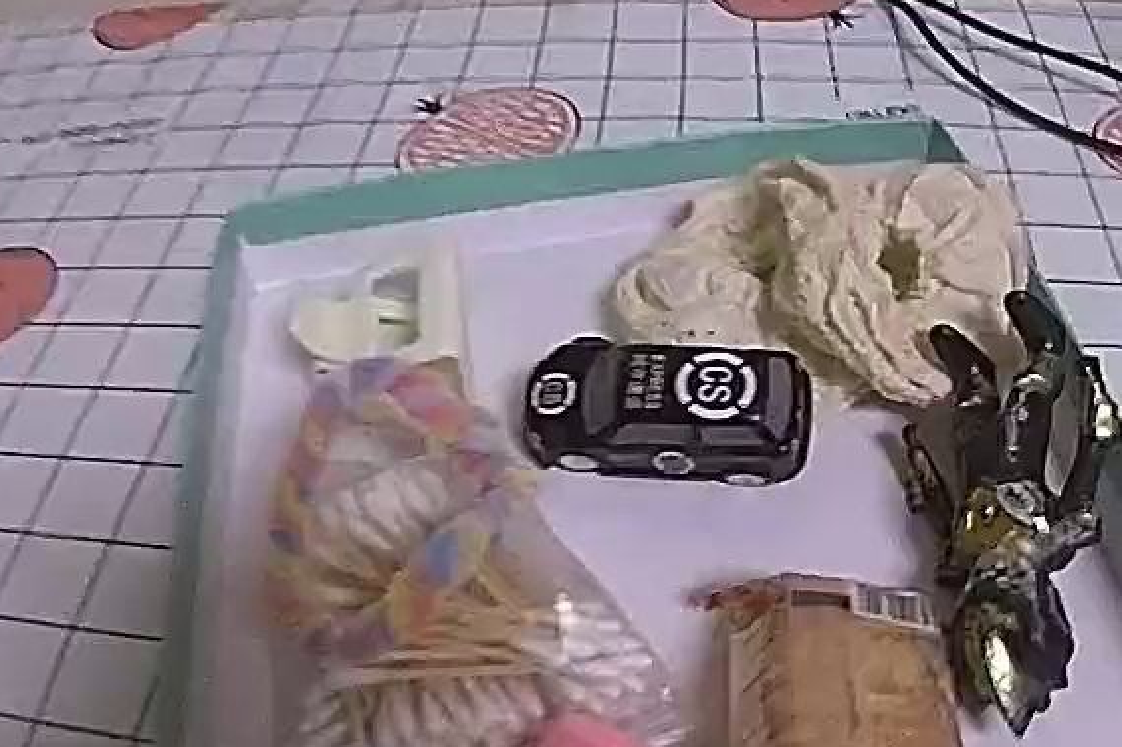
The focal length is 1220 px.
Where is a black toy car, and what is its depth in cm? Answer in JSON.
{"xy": [674, 413], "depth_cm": 29.2}
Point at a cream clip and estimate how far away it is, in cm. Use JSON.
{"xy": [387, 312], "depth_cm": 33.7}
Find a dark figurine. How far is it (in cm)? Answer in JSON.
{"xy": [1004, 516], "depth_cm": 25.9}
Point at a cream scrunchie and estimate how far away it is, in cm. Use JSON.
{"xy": [819, 260], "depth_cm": 30.3}
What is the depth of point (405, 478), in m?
0.278
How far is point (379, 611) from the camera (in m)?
0.262
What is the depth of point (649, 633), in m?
0.284
